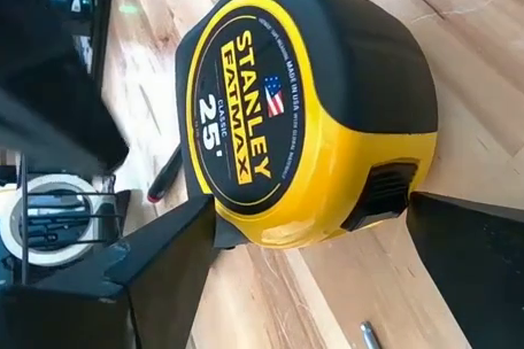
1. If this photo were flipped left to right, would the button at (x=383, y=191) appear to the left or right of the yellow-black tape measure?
left
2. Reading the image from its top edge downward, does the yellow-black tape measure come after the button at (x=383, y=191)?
no
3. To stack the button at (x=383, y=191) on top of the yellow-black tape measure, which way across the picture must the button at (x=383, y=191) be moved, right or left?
left
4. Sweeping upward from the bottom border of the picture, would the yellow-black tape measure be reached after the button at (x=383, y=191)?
yes
